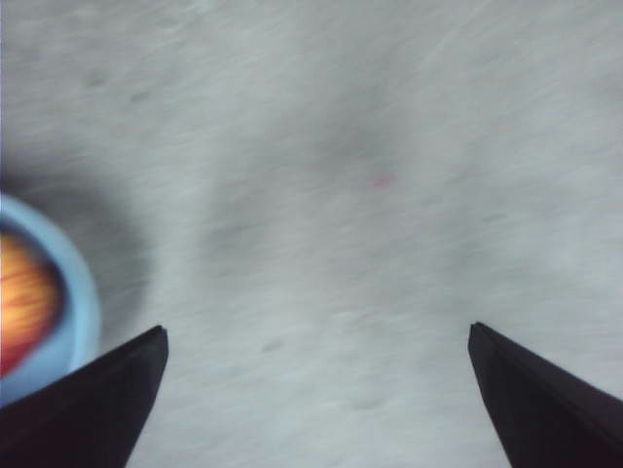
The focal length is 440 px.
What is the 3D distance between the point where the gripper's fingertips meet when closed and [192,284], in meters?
0.15

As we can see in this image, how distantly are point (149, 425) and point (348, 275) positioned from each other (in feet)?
0.48

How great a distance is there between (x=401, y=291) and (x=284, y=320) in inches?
3.28

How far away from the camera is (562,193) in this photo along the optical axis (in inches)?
13.82

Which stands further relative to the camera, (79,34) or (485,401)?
(79,34)

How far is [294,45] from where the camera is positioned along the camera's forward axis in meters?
0.29

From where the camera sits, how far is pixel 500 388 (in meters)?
0.10

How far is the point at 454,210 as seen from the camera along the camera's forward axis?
31.8 cm

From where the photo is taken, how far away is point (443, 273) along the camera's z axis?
0.31 m

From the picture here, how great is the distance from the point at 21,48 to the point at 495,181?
12.48 inches

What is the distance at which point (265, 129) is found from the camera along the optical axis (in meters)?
0.28

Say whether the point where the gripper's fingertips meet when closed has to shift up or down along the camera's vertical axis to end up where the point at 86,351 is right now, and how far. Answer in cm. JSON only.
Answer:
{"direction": "down", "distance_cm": 2.3}

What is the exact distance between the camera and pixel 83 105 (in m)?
0.25

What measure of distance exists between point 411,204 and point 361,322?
0.09 meters

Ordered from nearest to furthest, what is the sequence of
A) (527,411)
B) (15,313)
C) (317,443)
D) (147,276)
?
(527,411) → (15,313) → (147,276) → (317,443)

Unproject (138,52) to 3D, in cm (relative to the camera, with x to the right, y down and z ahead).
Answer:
(-10.7, -10.7, 26.1)

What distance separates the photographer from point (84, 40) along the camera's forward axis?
0.828 ft

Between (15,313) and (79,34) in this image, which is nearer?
(15,313)

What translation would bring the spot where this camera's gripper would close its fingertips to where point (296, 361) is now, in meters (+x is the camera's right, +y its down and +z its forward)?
(-0.015, 0.050, 0.149)

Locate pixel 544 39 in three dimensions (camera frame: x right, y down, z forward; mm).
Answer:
(185, -158, 362)

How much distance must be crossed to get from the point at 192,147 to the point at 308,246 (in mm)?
93

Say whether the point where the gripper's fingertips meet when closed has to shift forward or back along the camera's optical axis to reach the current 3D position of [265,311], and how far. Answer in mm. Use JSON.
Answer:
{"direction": "forward", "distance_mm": 146}

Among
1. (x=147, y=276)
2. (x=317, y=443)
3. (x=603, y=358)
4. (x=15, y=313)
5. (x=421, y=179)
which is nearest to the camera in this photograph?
(x=15, y=313)

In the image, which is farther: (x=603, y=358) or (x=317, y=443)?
(x=603, y=358)

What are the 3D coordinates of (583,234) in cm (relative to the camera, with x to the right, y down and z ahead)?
(21.2, 0.1, 35.5)

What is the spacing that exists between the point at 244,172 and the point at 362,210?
8.2 centimetres

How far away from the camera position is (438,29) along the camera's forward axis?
1.083 feet
